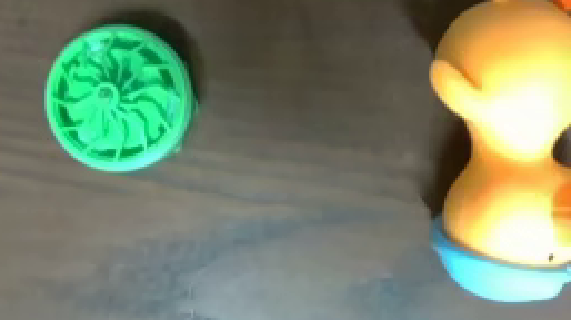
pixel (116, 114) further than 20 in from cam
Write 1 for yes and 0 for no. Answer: 0
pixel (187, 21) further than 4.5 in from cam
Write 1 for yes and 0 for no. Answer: 1
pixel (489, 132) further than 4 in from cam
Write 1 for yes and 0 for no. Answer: 1
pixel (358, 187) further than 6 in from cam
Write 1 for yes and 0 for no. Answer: 1
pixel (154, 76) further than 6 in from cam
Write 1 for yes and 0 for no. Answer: 1
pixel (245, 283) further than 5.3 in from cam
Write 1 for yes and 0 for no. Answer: 1
